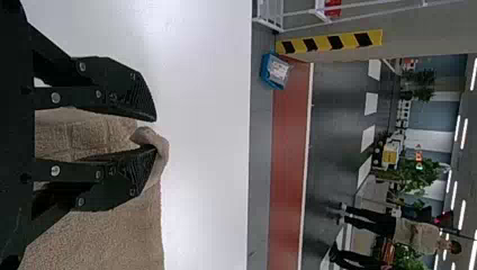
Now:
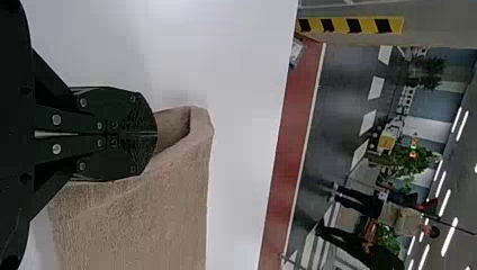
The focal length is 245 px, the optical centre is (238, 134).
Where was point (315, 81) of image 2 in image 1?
[307, 101]
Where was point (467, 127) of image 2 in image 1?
[469, 134]
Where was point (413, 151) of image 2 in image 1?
[419, 163]
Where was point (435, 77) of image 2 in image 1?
[428, 88]
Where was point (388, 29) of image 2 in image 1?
[369, 42]
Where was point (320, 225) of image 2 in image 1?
[333, 250]
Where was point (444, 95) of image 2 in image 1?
[441, 105]
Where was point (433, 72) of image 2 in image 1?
[425, 84]
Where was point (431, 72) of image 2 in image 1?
[423, 84]
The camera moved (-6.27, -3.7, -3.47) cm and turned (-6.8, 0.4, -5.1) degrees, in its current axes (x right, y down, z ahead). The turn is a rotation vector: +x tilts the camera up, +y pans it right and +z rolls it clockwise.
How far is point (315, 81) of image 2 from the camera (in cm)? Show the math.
Same point in image 1: (307, 101)
Lens distortion: small
Corrected for the turn = (307, 101) rotated by (6.8, -0.4, 5.1) degrees = (311, 77)
Parallax in x = 311 - 315 = -4 px, too small to triangulate
Depth by eye: about 282.8 cm
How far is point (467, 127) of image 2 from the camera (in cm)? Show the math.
Same point in image 1: (469, 134)
Lens distortion: small
Corrected for the turn = (469, 134) rotated by (6.8, -0.4, 5.1) degrees = (467, 125)
Parallax in y = 125 - 127 = -2 px, too small to triangulate
Depth by eye: about 897.2 cm
